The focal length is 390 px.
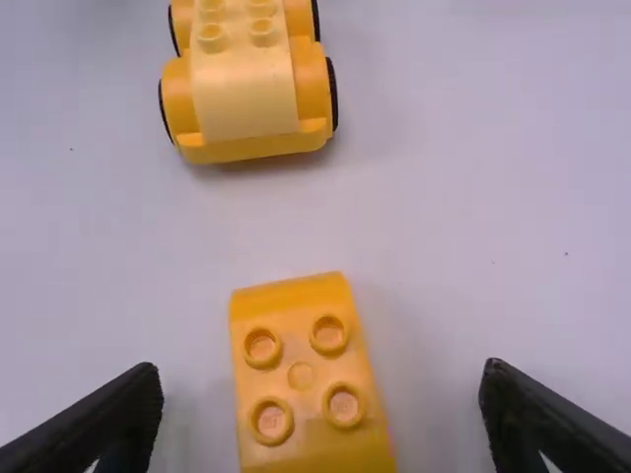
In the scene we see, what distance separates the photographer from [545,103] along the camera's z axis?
16.2 centimetres

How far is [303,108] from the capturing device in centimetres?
12.6

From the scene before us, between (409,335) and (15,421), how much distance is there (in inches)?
4.44

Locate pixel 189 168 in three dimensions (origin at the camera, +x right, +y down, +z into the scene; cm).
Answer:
(-4.9, -2.8, 14.9)

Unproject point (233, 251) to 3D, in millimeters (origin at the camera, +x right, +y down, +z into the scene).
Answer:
(-28, 4, 130)

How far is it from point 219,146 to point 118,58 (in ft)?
0.339

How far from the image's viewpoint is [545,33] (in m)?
0.186

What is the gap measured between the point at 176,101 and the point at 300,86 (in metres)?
0.040

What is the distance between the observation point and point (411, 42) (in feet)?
0.606

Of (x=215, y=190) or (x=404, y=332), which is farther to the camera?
(x=215, y=190)

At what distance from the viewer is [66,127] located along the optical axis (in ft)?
0.535

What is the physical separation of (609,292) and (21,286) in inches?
7.42

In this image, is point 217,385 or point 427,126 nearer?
point 217,385

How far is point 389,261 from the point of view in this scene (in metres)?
0.127

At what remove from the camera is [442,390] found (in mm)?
106

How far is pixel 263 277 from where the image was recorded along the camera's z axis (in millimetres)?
125

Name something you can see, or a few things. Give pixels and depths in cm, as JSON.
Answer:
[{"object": "block", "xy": [308, 378], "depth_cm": 8.5}]

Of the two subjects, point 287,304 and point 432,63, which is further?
point 432,63
